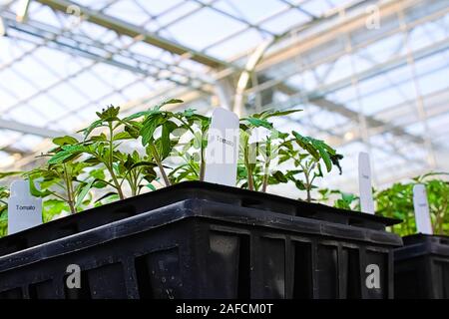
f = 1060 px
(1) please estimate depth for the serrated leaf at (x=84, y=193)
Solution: about 104.8 cm
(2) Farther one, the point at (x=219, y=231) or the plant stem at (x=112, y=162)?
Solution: the plant stem at (x=112, y=162)
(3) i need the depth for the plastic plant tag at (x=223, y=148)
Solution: about 96.1 cm
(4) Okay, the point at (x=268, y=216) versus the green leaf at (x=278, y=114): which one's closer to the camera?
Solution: the point at (x=268, y=216)
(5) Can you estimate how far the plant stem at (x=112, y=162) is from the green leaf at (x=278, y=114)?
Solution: about 17.2 cm
